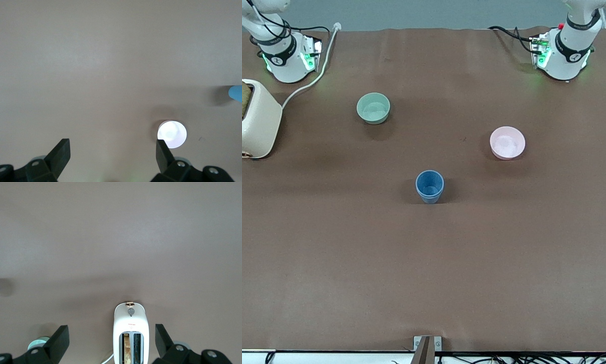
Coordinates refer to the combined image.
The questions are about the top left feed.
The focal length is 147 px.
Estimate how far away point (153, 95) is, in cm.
62.3
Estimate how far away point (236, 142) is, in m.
0.638
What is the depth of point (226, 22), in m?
0.563
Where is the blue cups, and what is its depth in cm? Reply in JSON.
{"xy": [236, 93], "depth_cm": 55.7}
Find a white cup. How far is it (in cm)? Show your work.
Pixel: (172, 134)
Opposite edges: (161, 124), (183, 142)
Size in the image = √((183 - 161)² + (142 - 124)²) = 28 px
True size ≈ 12.6 cm
Depth = focal length × true size / size in the image = 147 × 12.6 / 28 = 66.2 cm
